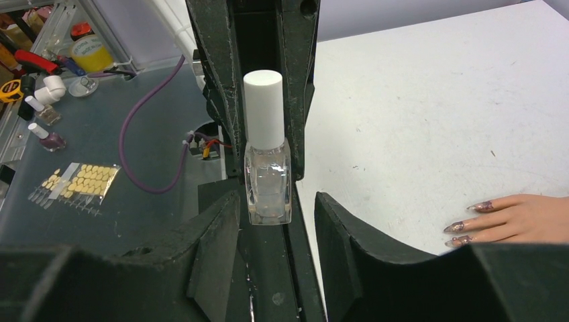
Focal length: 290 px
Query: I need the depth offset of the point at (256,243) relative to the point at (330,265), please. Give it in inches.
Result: 14.1 inches.
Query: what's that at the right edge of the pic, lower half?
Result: a hand with painted nails
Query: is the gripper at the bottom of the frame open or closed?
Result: It's open, with a gap between the two black fingers.
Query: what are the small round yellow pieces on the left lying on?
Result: They're on the dark grey surface.
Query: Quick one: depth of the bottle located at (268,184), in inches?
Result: 5.1 inches.
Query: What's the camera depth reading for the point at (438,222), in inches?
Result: 17.4 inches.
